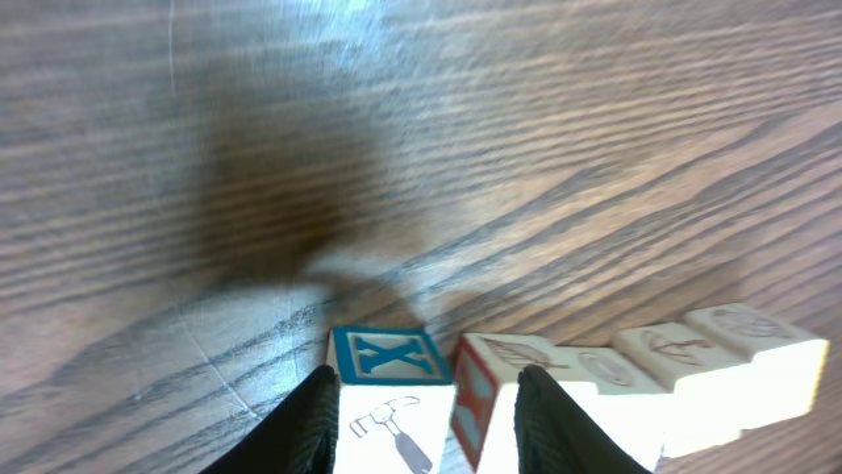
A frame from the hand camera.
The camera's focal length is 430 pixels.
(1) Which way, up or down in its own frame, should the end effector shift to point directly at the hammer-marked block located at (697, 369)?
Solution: Down.
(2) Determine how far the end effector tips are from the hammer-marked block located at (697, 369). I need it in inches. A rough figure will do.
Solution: 4 inches.
